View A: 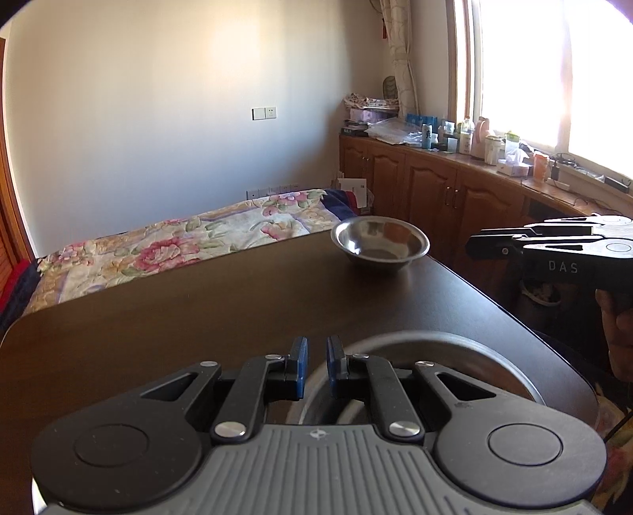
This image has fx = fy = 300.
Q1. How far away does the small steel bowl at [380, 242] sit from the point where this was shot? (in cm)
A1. Maybe 43.8 cm.

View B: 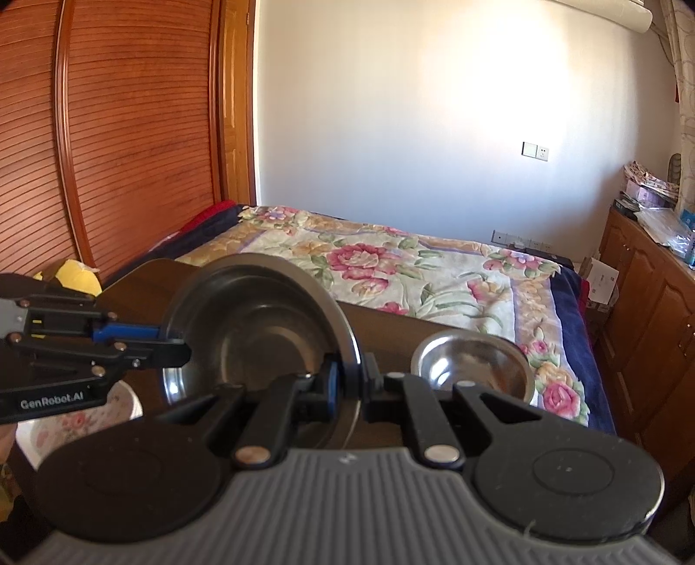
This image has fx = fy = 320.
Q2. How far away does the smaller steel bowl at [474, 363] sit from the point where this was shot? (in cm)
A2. 32.9 cm, roughly.

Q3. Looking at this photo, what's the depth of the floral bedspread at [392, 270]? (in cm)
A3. Around 113.1 cm.

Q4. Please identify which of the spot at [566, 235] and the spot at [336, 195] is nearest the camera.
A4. The spot at [566, 235] is closest.

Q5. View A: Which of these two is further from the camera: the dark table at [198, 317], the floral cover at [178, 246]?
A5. Looks like the floral cover.

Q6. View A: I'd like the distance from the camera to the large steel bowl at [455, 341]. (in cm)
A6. Close to 19.4 cm.

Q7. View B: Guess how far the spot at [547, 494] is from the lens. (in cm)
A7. 3.9 cm from the camera.

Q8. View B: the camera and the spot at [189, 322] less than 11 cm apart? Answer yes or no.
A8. no

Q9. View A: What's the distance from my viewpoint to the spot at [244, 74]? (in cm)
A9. Somewhere near 163.2 cm.

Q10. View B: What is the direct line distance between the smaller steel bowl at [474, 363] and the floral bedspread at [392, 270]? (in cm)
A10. Best guess: 81.4 cm.

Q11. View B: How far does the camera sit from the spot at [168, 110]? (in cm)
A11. Roughly 94.2 cm.

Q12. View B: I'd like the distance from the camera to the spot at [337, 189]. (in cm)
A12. Depth: 220.9 cm.

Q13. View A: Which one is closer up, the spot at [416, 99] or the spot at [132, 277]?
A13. Pretty sure it's the spot at [132, 277].

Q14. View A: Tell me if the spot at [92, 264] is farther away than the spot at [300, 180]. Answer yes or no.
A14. no

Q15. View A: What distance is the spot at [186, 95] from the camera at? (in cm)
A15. 153.7 cm or so.

